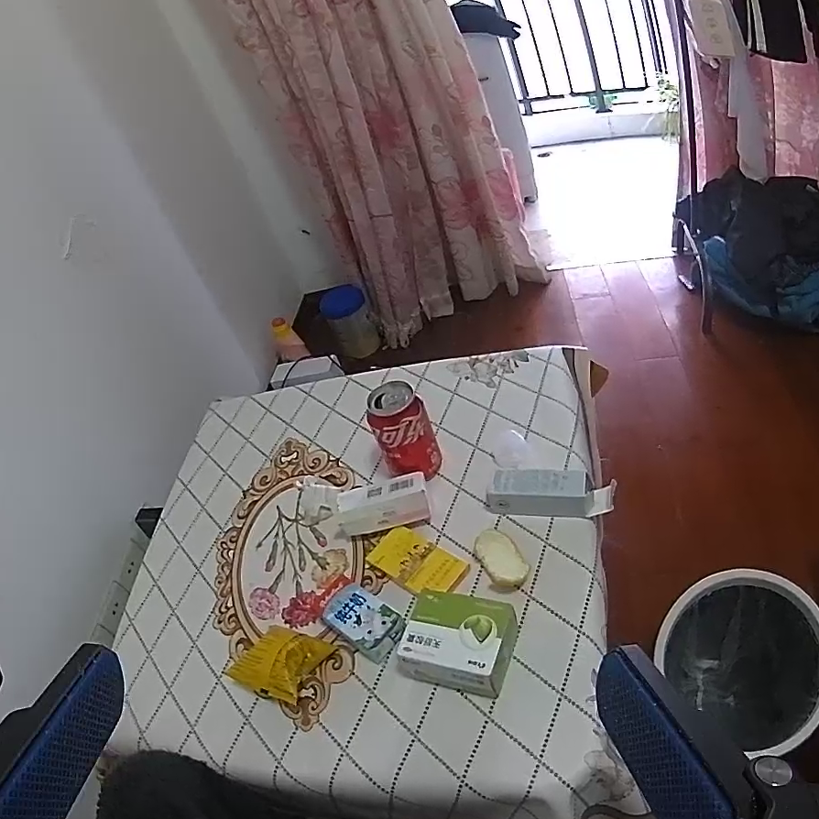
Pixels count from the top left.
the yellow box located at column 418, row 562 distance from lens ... 55.3 cm.
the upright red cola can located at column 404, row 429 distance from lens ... 57.3 cm.
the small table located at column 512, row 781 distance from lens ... 39.7 cm.
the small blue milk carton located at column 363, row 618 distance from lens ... 51.0 cm.
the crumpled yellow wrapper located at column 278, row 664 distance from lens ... 49.3 cm.
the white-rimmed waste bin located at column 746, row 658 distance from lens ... 64.2 cm.
